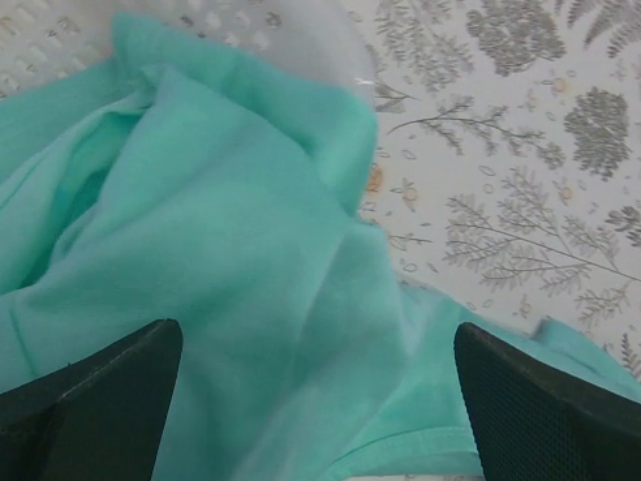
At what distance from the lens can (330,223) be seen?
0.530 ft

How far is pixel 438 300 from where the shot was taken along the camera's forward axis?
304 millimetres

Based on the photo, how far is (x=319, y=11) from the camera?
0.18 metres

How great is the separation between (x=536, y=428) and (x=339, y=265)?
8.8 centimetres

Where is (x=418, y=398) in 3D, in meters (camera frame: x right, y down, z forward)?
(0.055, 0.089, 0.282)

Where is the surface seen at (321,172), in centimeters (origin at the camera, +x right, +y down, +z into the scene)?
(0.0, -2.3, 17.5)

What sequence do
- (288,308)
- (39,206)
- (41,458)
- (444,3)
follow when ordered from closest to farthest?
(41,458) → (288,308) → (39,206) → (444,3)

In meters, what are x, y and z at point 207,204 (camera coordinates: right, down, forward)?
(-0.034, -0.011, 0.154)

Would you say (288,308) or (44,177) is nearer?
(288,308)

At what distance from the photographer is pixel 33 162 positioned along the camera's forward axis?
183mm

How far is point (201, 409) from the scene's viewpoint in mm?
160

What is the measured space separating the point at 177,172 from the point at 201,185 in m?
0.02

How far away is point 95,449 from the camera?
0.09 meters

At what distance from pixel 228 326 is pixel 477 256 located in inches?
8.19

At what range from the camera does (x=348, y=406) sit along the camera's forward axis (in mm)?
210

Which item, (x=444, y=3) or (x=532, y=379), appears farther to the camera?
(x=444, y=3)

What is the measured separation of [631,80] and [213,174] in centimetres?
33.8

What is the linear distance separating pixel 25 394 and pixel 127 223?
74 millimetres

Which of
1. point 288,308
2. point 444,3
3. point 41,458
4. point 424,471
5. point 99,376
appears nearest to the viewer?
point 41,458

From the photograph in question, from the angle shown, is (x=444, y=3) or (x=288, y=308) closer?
(x=288, y=308)

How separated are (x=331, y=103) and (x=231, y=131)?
1.43 inches

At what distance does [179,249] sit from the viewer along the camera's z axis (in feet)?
0.49

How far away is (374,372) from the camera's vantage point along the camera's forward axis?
0.21 meters
